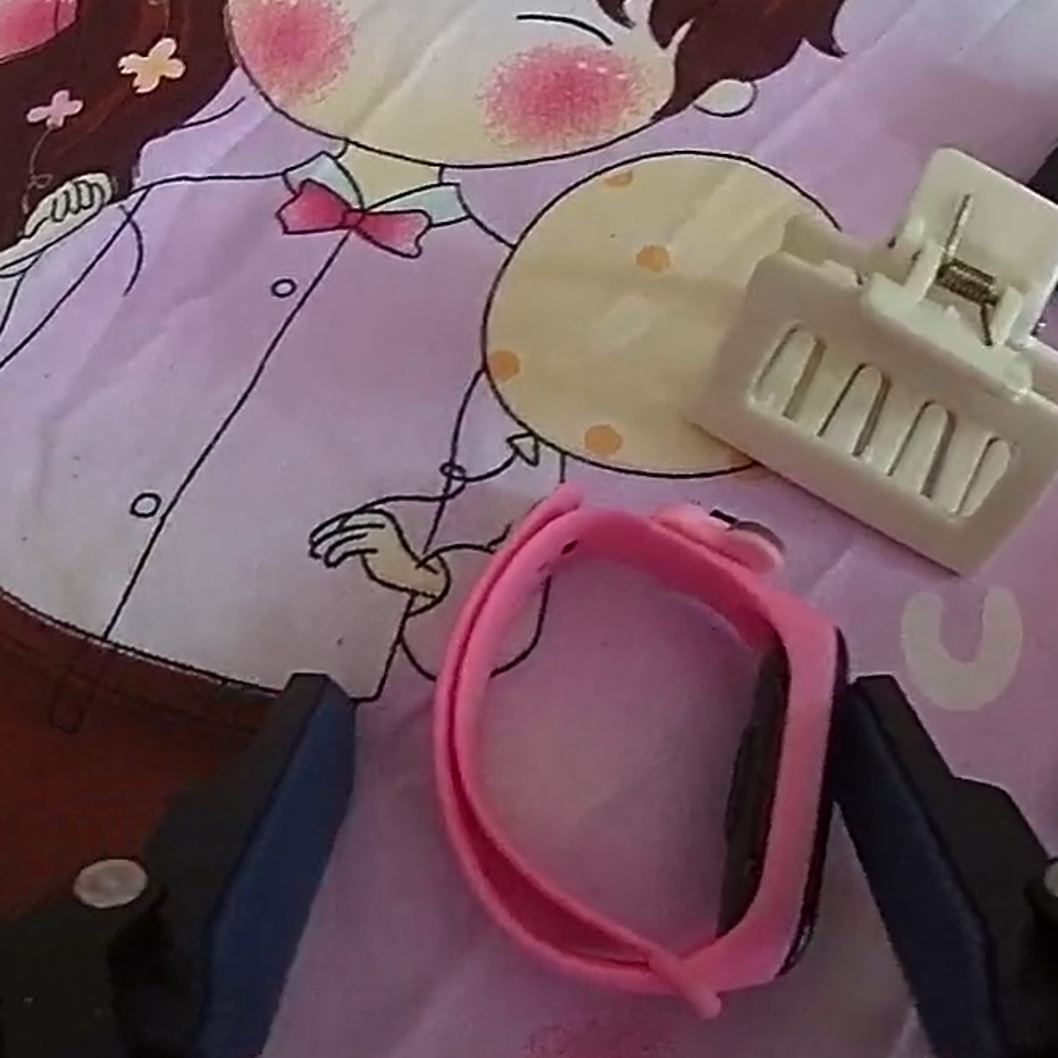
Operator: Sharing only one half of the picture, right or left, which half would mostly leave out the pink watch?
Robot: Left.
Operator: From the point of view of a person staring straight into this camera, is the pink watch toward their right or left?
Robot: Left.
